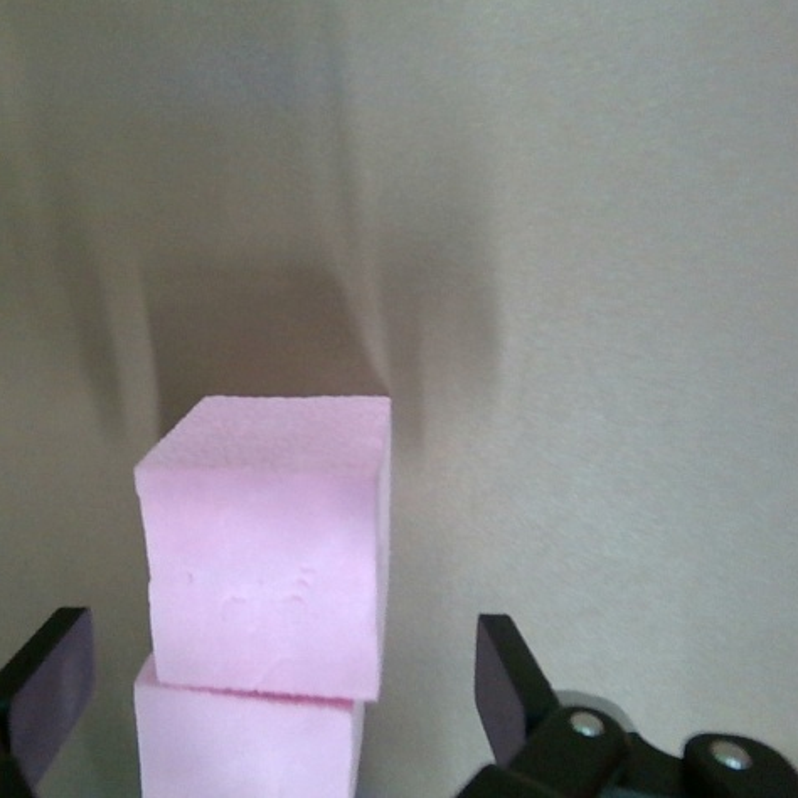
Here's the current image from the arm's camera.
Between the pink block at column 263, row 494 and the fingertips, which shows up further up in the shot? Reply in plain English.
In the shot, the pink block at column 263, row 494 appears further up.
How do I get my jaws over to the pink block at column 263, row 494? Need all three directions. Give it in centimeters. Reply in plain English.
The three-part move needed to put the fingertips on the pink block at column 263, row 494 is 0 cm to the left, 4 cm up and 1 cm back.
